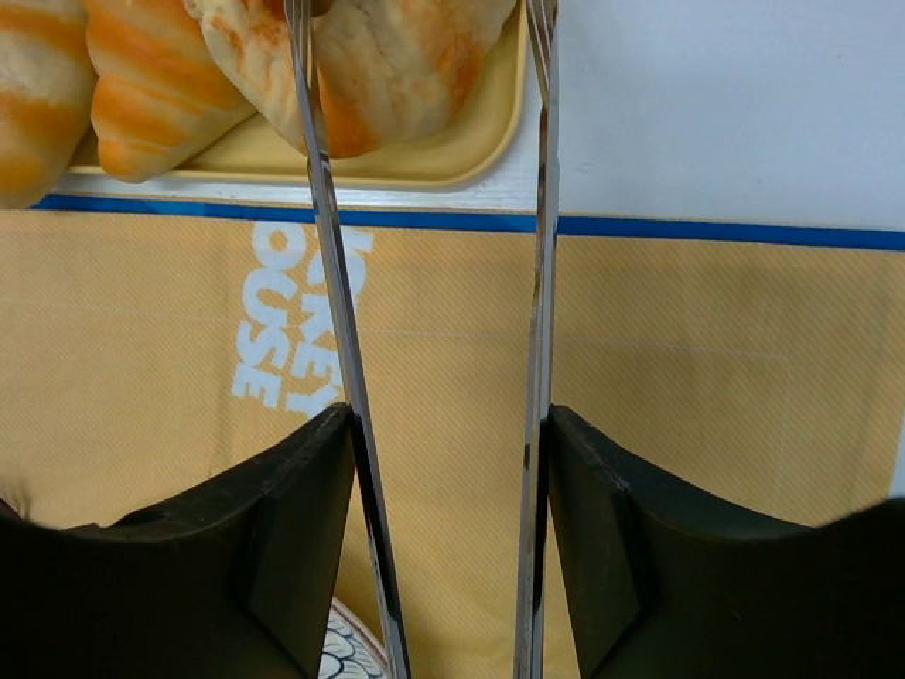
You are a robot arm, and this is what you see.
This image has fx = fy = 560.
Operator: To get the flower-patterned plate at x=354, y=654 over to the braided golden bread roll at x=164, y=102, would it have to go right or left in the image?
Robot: left
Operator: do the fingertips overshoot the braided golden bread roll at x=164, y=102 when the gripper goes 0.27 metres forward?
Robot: yep
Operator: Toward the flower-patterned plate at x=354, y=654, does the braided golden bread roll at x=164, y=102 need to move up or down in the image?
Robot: down
